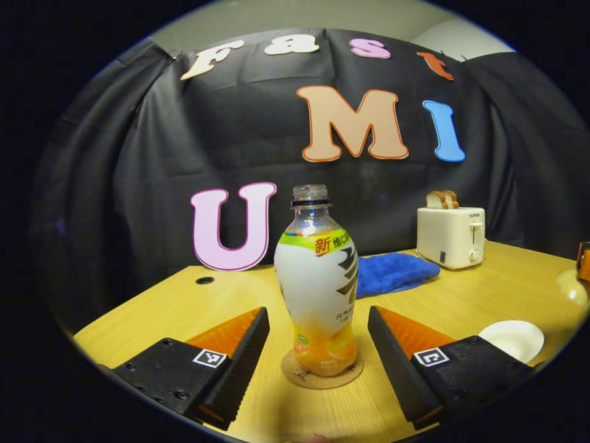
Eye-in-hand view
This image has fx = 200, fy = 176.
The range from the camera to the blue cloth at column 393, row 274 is 341 millimeters.
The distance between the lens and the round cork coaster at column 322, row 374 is 130 millimeters.
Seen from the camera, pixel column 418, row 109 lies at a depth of 526 millimeters.
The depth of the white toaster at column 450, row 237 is 346 millimeters.
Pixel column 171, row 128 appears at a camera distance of 543 millimeters.
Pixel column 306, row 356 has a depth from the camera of 133 millimeters.
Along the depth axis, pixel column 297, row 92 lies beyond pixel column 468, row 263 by 213 millimeters.
